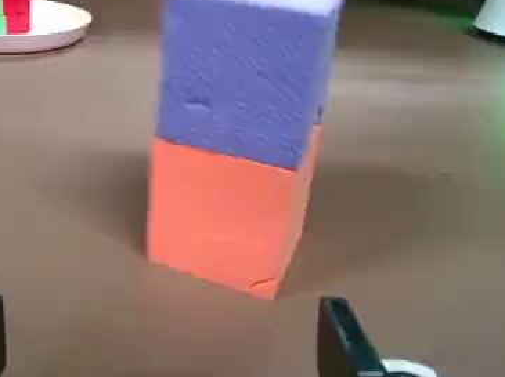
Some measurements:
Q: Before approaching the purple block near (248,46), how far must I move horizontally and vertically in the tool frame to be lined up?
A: Move the gripper 27 mm to the right and 76 mm up.
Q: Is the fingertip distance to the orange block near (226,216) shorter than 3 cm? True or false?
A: false
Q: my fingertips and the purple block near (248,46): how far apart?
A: Around 93 mm to the purple block near (248,46).
